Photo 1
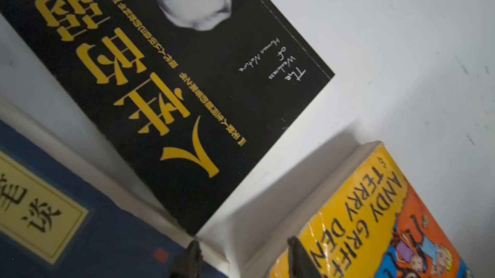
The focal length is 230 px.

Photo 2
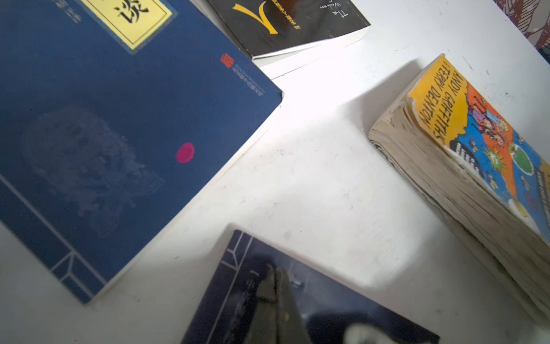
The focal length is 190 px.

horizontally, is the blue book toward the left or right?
Left.
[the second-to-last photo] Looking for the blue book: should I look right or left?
Left.
